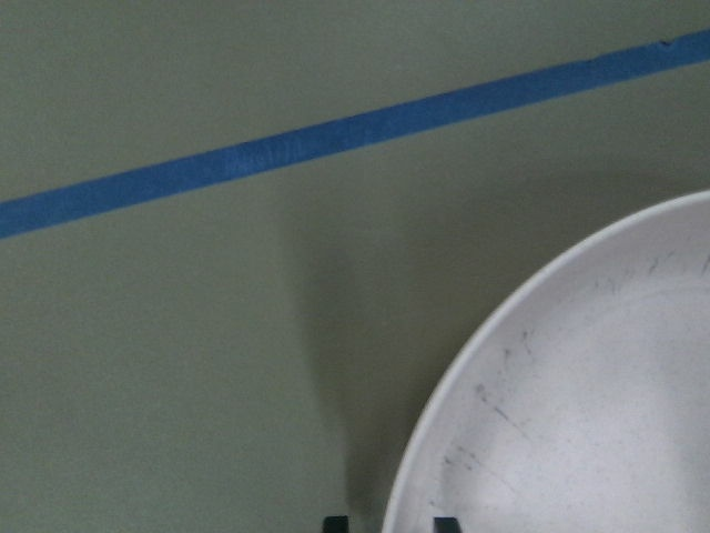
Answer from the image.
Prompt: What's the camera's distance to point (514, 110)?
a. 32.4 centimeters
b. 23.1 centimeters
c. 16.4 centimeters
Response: c

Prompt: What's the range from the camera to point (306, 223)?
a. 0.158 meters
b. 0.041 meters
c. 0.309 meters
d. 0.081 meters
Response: a

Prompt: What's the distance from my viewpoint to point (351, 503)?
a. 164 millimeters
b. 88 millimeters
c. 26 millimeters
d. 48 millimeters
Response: a

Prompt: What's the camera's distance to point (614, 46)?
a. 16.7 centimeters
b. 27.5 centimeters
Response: a

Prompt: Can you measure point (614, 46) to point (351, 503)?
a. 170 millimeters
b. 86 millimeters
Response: a

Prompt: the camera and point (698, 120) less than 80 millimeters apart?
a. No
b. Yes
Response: a

